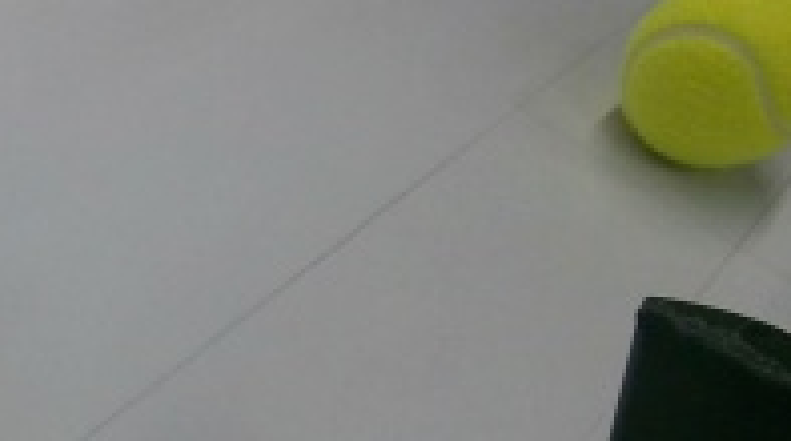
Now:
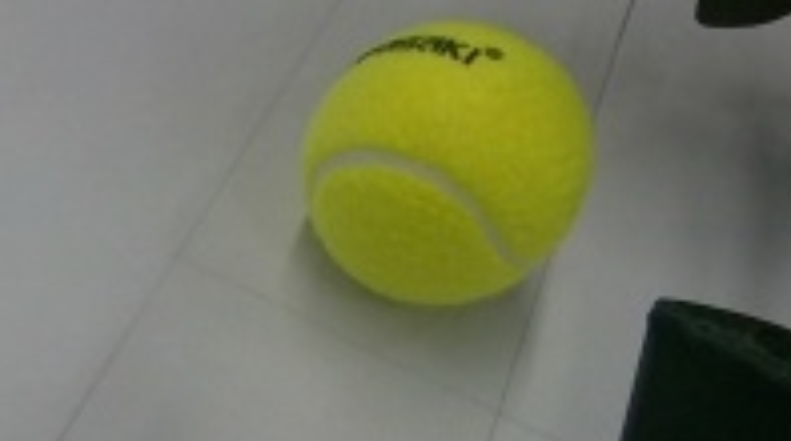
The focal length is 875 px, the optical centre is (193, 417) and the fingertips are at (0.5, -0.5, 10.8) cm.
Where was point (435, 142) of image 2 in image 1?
[736, 19]
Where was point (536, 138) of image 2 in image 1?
out of view
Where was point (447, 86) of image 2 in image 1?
out of view
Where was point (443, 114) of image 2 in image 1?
[746, 1]
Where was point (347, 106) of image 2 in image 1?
[674, 3]
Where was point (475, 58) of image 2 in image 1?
out of view
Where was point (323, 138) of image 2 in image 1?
[651, 24]
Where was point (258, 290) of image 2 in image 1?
[572, 138]
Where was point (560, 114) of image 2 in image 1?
out of view
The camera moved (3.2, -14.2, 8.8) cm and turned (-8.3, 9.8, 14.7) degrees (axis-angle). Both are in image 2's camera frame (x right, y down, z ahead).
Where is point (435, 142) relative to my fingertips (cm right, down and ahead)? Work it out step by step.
In image 1: (736, 19)
Lens distortion: small
With the camera's turn undone = (736, 19) rotated by (8.3, -9.8, -14.7) degrees = (454, -217)
Shift in y = -217 - 142 = -359 px
Pixels from centre = -217 - 417 = -634 px
Depth = (focal length * move down - pixels from centre * move ahead) / shift = (875 * (-14.2) - (-634) * 8.8) / (-359) = (-12425 - (-5579.2)) / (-359) = -6845.8 / (-359) = 19.1 cm
Right of the camera = (x - centre x) * depth / focal length = (435 - 193) * 19.1 / 875 = 5.3 cm
Down from the camera = (y - centre y) * depth / focal length = (142 - 417) * 19.1 / 875 = -6.0 cm
Offset = (right, down, depth) - fingertips = (5.3, -6.0, 19.1) - (0.5, -0.5, 10.8) = (4.8, -5.5, 8.3) cm
Between the fingers? no
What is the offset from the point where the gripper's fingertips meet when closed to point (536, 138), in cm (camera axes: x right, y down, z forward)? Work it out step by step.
In image 1: out of view, so can't triangulate
Depth: about 18.5 cm
Right of the camera = (x - centre x) * depth / focal length = (536 - 193) * 18.5 / 875 = 7.3 cm
Down from the camera = (y - centre y) * depth / focal length = (138 - 417) * 18.5 / 875 = -5.9 cm
Offset = (right, down, depth) - fingertips = (7.3, -5.9, 18.5) - (0.5, -0.5, 10.8) = (6.8, -5.4, 7.7) cm
Between the fingers? no
